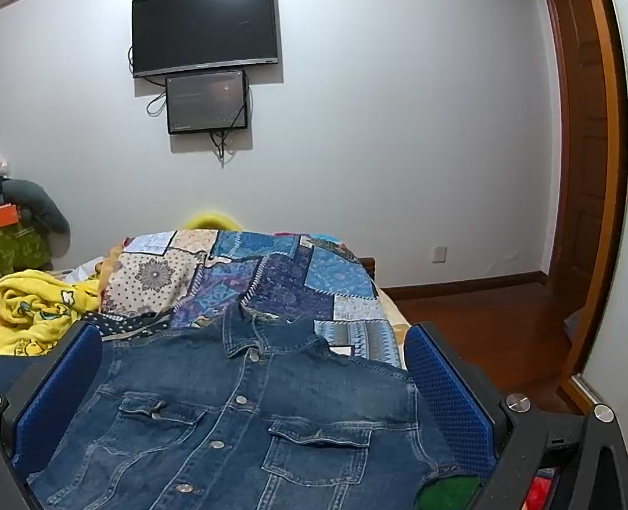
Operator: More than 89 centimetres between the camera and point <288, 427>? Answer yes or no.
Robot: No
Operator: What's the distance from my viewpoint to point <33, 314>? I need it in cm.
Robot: Depth: 60 centimetres.
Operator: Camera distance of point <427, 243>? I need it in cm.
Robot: Close to 190 centimetres.
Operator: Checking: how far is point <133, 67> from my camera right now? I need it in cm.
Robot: The depth is 137 centimetres.
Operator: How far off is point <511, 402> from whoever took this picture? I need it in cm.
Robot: About 7 centimetres.
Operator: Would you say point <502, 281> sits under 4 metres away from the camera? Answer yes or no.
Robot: Yes
